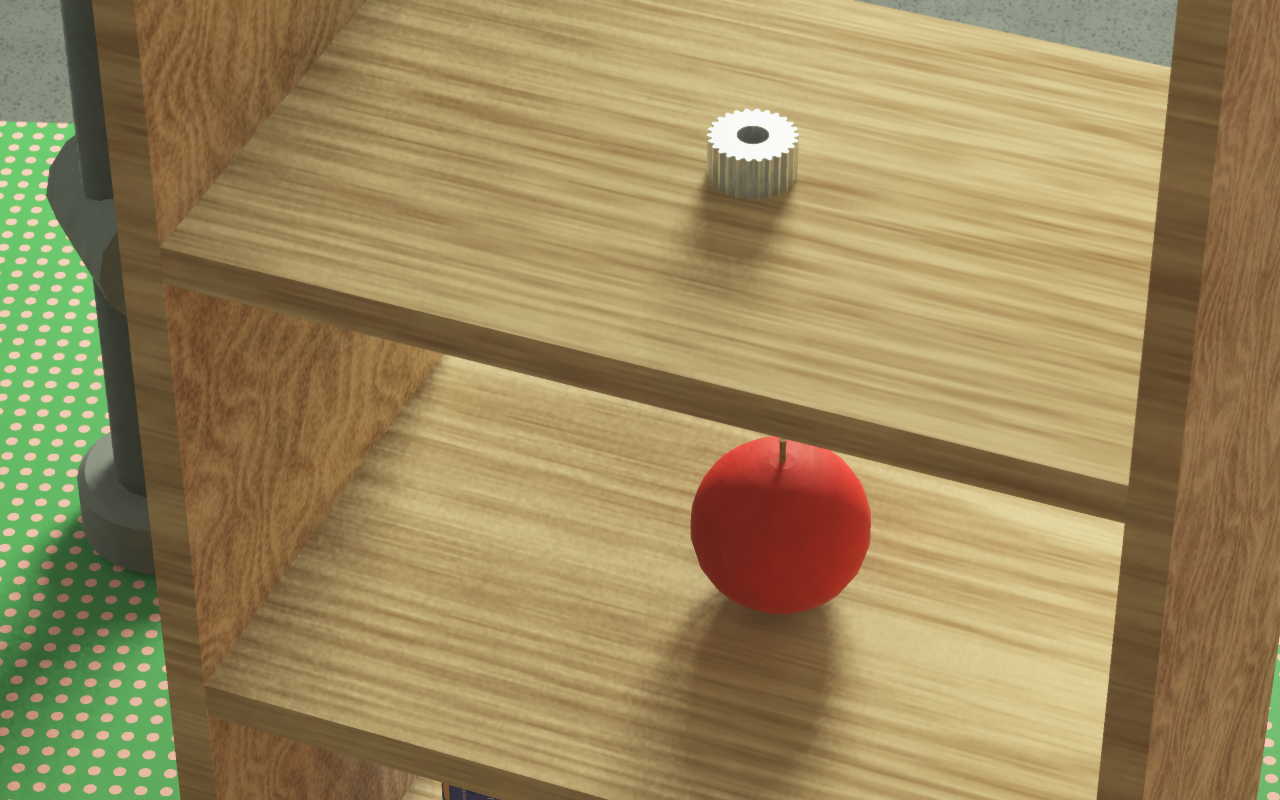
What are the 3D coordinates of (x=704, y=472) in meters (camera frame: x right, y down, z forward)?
(0.026, 0.029, 1.517)

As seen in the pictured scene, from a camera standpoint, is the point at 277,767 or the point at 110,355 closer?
the point at 277,767

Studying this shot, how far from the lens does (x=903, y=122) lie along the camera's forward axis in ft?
4.427

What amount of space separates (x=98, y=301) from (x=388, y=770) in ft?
0.874

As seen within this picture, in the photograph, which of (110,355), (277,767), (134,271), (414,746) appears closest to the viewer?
(134,271)

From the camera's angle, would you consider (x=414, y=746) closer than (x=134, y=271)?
No

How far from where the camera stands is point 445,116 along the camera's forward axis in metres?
1.353

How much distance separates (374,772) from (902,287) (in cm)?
44.7

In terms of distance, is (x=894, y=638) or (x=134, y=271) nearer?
(x=134, y=271)

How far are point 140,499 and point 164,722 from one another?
0.123 m

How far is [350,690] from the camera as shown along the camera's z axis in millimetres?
1418

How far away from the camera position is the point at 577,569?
147.1 cm

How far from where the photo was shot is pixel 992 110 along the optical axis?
1.355 m

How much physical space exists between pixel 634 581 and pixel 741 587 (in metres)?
0.060

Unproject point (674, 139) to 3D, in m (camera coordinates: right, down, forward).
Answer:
(0.012, -0.092, 1.342)

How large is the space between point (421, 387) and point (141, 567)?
0.290 metres

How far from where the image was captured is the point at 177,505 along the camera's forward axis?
136.6 centimetres

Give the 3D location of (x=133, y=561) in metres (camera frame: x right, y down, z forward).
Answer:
(-0.240, 0.077, 1.794)

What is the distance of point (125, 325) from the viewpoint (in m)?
1.728

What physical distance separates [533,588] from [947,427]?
0.291m

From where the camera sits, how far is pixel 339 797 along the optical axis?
5.205ft

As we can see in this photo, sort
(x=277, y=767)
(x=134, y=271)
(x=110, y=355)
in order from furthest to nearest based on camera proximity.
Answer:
(x=110, y=355), (x=277, y=767), (x=134, y=271)

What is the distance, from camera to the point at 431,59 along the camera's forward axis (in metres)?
1.382
